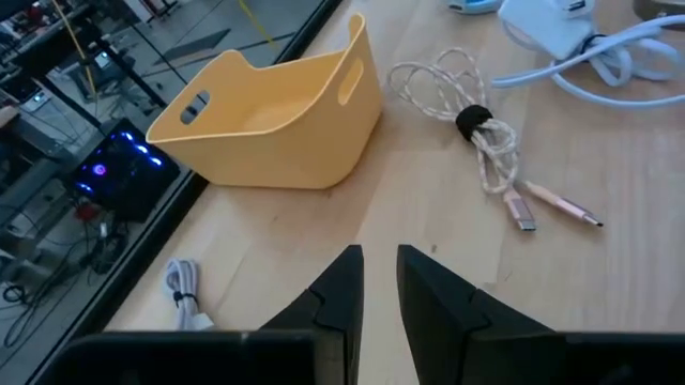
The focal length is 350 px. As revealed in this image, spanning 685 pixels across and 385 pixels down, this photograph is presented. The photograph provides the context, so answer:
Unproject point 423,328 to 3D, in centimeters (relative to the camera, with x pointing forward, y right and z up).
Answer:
(7.9, 1.8, -3.1)

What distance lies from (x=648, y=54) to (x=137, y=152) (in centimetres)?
253.1

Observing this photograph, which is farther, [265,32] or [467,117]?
[265,32]

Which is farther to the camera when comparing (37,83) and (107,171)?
(37,83)

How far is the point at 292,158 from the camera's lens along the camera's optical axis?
0.260m

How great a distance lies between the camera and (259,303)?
0.827ft

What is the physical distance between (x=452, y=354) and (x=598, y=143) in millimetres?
208

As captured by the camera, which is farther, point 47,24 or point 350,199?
point 47,24

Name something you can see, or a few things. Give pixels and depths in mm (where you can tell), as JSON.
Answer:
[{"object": "small white cable", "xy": [184, 294]}, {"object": "braided pink-white cable", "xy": [487, 135]}, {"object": "hub", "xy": [557, 21], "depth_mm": 235}]

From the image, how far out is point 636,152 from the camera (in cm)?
19.6

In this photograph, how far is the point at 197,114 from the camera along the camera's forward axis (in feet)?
1.228

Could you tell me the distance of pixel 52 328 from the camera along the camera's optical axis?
172.0 cm

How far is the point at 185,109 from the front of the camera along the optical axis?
36.6cm

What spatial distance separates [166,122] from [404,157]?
23.8 cm

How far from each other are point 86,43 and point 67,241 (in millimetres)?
1502

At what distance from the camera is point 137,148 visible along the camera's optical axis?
7.305ft

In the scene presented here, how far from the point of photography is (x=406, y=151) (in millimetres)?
281

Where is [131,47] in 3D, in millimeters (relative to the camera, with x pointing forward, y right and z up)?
(3312, -2066, 1430)
